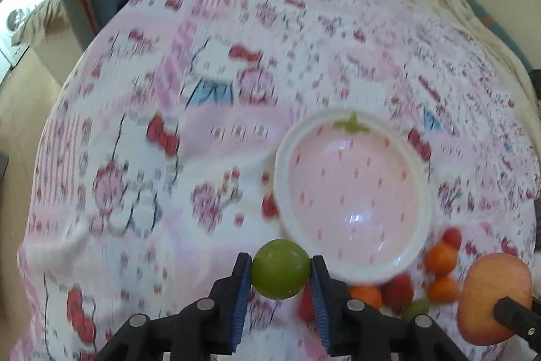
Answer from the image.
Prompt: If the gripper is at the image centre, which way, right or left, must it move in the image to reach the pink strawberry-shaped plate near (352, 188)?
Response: right

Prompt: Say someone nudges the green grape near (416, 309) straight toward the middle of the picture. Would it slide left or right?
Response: left

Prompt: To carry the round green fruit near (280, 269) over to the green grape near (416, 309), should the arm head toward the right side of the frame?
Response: yes

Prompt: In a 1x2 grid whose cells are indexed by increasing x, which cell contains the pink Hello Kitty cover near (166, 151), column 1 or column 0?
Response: column 0

